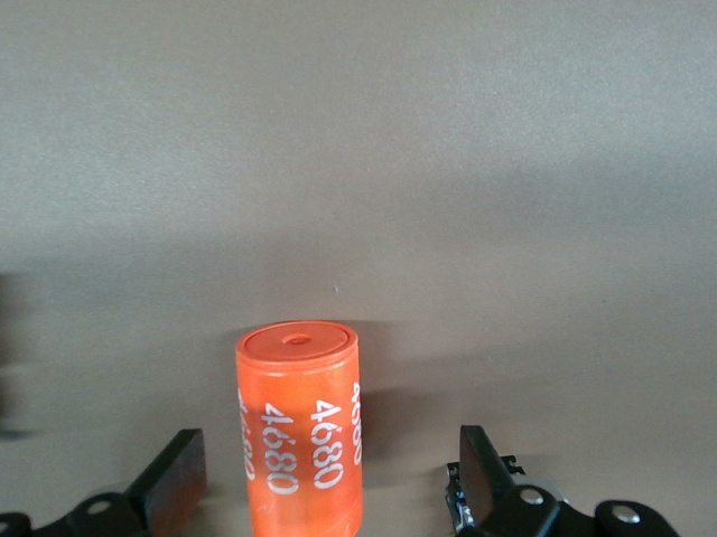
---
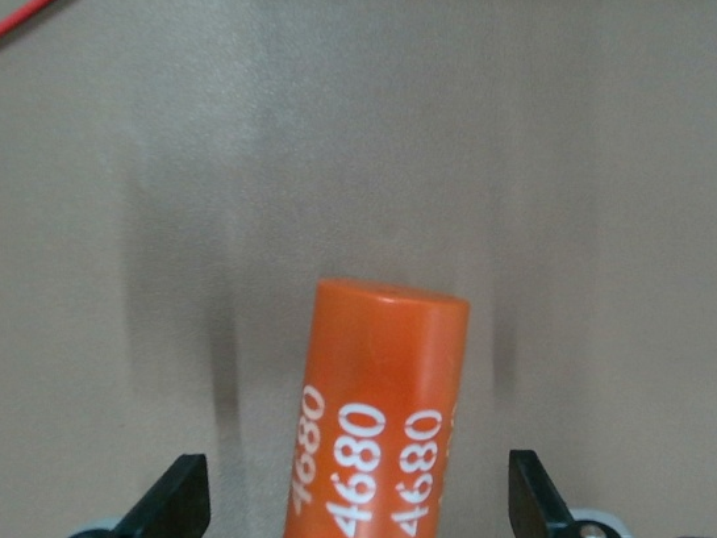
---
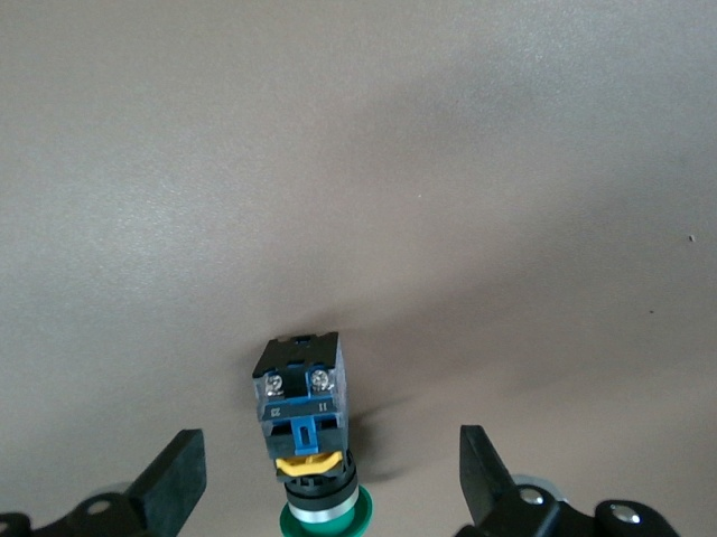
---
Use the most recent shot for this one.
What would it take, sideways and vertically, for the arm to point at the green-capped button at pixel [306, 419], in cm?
0.8 cm left and 1.4 cm up
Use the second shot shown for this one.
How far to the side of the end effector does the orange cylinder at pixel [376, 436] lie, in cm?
0.6 cm right
